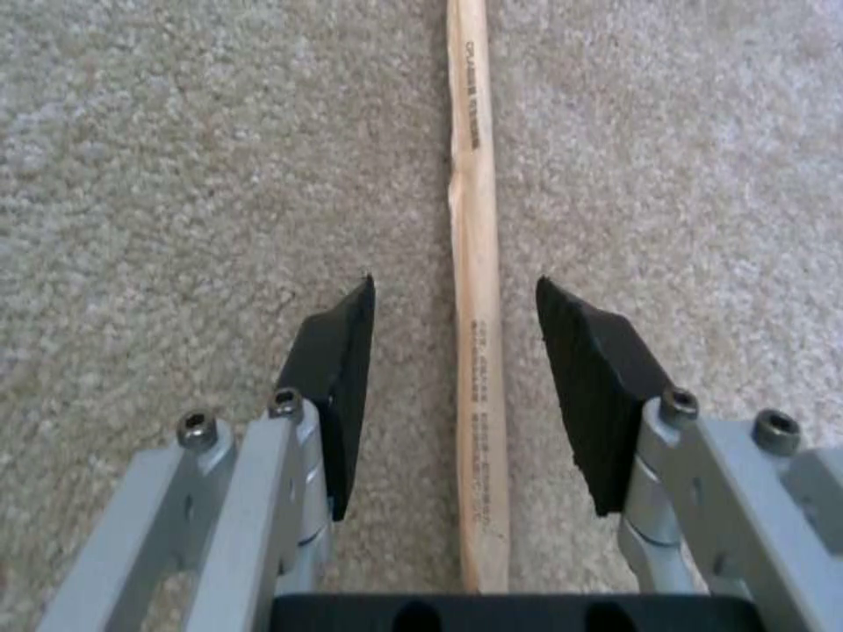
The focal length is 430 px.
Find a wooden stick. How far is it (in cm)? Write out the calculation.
Location: (481, 415)
Endpoints: (456, 296), (499, 295)
Span in pixels = √((499 - 456)² + (296 - 295)²) = 43 px
Real span ≈ 1.4 cm
Depth = focal length × real span / span in pixels = 430 × 1.4 / 43 = 14.0 cm
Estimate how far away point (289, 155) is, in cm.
15.0
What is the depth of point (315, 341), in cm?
9.6
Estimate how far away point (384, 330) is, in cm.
14.2
